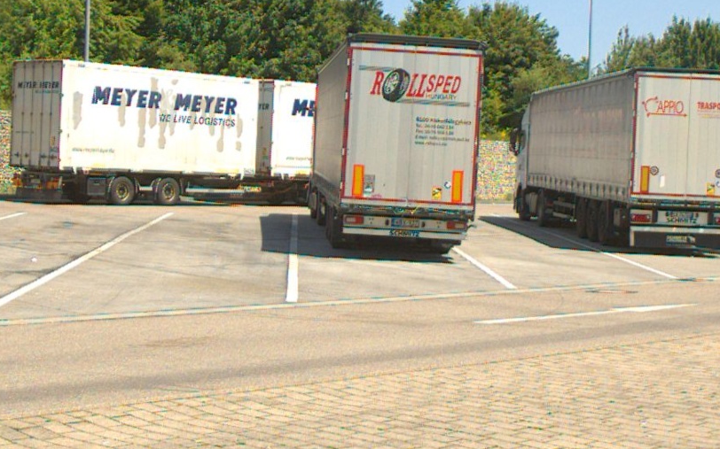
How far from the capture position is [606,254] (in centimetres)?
3113

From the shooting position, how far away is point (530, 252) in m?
30.6

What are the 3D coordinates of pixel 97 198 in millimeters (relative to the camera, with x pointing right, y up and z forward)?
(-7918, 746, 42917)

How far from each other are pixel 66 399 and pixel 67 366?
1946 mm

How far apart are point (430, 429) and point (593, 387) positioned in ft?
7.36

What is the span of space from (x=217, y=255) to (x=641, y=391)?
16414mm

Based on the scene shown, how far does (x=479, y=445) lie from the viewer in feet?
25.9

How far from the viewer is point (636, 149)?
32330mm

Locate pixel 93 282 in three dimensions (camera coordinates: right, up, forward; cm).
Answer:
(-375, -78, 2005)

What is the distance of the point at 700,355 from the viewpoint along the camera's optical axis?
12.2 meters

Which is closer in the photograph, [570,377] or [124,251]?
[570,377]

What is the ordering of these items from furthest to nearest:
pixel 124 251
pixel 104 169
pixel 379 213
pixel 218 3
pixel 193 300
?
pixel 218 3
pixel 104 169
pixel 379 213
pixel 124 251
pixel 193 300

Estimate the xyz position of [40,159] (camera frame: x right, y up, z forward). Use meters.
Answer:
(-9.41, 1.83, 41.86)

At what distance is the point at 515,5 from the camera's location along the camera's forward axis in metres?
75.1

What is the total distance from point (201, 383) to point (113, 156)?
108 ft

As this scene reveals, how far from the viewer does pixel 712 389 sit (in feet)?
33.8

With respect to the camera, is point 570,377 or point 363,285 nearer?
point 570,377

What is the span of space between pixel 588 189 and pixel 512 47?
34.8 metres

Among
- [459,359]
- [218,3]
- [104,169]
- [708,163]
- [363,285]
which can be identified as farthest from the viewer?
[218,3]

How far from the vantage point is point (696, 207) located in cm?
3407

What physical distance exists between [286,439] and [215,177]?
3859 centimetres

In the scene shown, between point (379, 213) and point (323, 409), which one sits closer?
point (323, 409)

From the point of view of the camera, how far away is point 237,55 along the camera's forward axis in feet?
188
